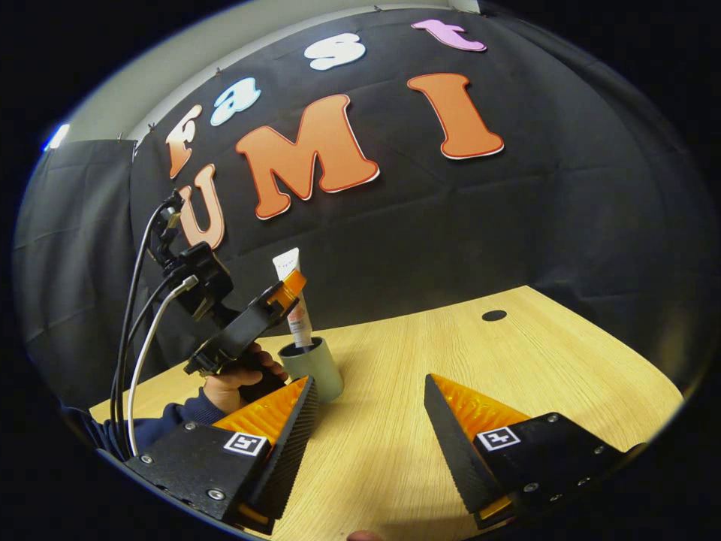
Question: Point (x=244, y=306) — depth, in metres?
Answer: Approximately 0.776m

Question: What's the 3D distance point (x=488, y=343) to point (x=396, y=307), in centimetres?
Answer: Approximately 31.4cm

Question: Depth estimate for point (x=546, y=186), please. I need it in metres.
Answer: Approximately 0.409m

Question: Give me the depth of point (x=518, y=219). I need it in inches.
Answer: Approximately 18.3in

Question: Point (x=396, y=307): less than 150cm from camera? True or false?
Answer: True

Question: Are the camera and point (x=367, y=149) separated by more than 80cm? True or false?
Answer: False

